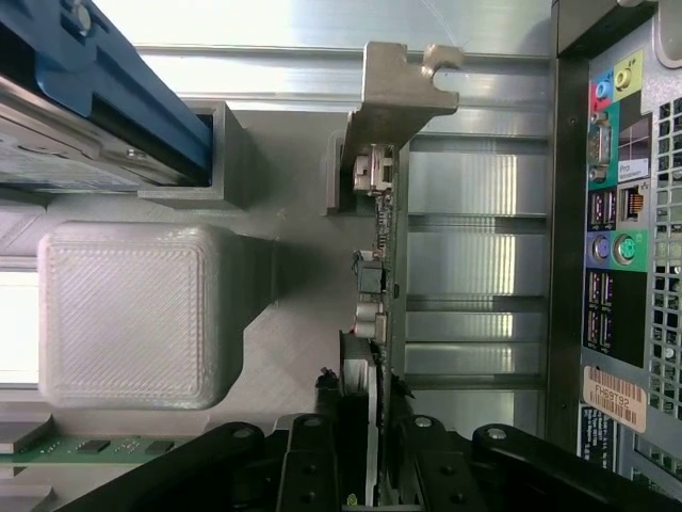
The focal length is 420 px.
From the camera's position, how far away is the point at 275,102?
20.9cm

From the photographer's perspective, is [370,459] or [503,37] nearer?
[370,459]

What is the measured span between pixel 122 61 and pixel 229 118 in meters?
0.076

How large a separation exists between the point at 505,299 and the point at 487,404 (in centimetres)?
5.6

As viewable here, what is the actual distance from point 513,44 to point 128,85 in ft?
0.622

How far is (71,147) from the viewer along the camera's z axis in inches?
4.22

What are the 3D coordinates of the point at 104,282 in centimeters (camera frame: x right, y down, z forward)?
(-3.4, 0.3, 6.1)

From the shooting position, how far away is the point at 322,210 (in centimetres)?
20.4

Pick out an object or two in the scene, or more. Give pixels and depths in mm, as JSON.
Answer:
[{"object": "gpu", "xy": [382, 250], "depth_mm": 146}]

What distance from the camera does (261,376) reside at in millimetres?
206

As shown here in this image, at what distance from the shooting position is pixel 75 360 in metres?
0.061

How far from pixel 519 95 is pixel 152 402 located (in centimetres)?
21.8

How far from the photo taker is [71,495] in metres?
0.201

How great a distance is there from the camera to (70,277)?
0.199 feet

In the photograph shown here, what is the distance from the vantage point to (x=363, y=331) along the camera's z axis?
5.61 inches

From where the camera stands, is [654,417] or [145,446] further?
[145,446]

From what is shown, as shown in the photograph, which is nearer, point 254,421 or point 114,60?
point 114,60

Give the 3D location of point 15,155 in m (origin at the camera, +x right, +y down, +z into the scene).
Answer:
(-0.092, -0.030, 0.117)
